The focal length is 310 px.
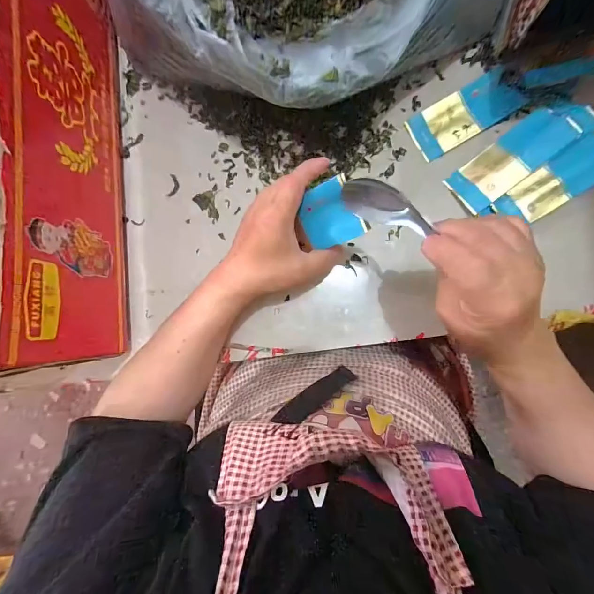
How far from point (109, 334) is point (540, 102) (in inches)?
20.88

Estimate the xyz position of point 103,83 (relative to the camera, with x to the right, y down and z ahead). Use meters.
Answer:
(-0.213, -0.234, 0.356)

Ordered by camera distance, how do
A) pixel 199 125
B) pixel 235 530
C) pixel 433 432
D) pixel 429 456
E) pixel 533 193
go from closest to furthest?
pixel 235 530 < pixel 429 456 < pixel 433 432 < pixel 533 193 < pixel 199 125

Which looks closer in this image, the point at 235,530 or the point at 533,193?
the point at 235,530

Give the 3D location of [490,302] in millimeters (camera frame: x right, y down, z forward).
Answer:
(122, 4, 192)

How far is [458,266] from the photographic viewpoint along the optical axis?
0.203 metres

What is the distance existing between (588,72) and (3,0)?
518 millimetres

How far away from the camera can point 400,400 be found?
0.321 m

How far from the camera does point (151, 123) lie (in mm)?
386

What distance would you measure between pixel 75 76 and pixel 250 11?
178 mm

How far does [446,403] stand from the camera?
15.20 inches

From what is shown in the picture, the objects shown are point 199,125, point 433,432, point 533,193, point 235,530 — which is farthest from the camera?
point 199,125

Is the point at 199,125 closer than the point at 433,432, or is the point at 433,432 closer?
the point at 433,432

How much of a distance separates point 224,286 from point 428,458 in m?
0.230

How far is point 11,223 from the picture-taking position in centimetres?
23.3

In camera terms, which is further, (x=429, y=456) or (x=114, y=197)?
(x=114, y=197)

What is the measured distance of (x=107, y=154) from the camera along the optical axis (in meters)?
0.350

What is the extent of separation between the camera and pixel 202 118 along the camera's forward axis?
0.382 meters

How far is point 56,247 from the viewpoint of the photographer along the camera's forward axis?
0.886 feet

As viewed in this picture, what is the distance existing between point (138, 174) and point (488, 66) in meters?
0.432

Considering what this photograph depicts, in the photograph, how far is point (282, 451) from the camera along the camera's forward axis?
236 millimetres

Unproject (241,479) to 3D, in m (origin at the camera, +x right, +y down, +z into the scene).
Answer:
(-0.039, 0.130, 0.218)

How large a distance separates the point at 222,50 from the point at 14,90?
15.9 centimetres
